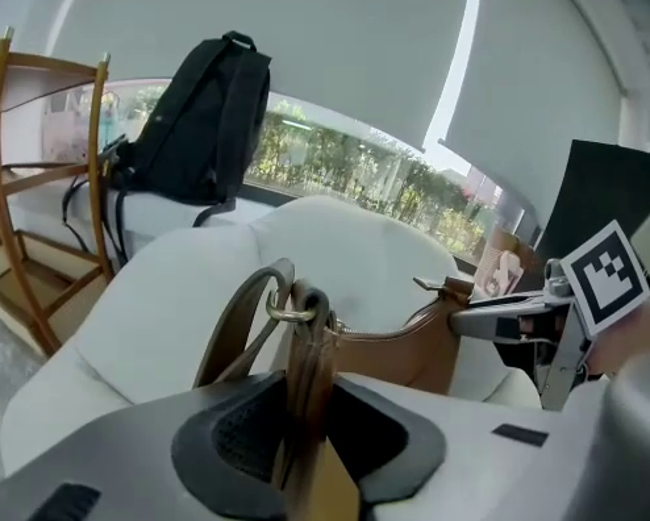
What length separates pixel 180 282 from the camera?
0.176 m

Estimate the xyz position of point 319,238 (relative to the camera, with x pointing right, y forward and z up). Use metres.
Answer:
(-0.009, 0.307, 0.034)

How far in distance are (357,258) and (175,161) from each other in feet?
1.545

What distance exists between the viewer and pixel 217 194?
1.406ft

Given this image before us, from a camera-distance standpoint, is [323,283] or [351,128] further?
[351,128]

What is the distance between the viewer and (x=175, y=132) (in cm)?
35.6

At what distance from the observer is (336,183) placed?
0.771 meters

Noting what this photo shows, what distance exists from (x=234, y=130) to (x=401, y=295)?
0.521 meters

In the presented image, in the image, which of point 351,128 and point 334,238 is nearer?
point 334,238

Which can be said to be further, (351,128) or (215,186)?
(351,128)

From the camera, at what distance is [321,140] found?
67.3 cm

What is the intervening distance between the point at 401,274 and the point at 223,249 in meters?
0.305

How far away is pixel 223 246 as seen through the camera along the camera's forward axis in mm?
227

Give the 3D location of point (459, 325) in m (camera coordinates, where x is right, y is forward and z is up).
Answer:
(0.139, 0.178, -0.064)

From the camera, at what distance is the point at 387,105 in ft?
1.757

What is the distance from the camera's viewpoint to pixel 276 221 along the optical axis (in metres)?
0.292

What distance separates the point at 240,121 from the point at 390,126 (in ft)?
1.492

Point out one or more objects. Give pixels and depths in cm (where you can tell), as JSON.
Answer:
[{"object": "wooden rack", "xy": [15, 201]}, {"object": "black backpack", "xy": [205, 117], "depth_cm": 38.0}]
